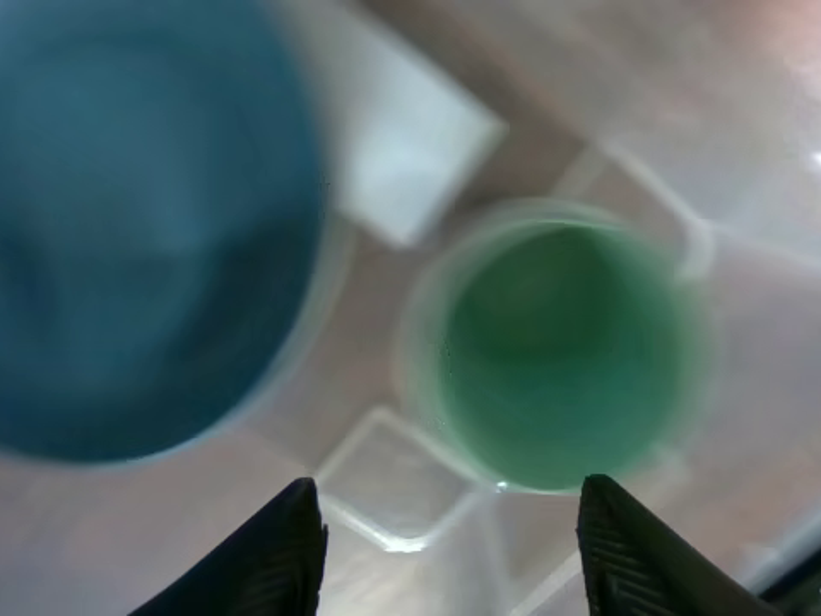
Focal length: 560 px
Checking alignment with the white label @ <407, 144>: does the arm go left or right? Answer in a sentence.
Pretty sure it's left.
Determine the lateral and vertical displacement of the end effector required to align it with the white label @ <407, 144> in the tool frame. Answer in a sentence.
It's 2 cm to the left and 3 cm up in the gripper's frame.
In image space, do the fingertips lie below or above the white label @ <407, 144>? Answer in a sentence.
In the photo, the fingertips are below the white label @ <407, 144>.
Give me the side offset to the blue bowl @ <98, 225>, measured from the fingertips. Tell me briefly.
Close to 16 cm to the left.
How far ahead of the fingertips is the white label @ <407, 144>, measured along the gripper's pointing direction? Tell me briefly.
Around 18 cm forward.
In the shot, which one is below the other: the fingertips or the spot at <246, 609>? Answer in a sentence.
The spot at <246, 609> appears below the fingertips in the shot.
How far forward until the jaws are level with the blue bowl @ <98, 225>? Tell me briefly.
16 cm.
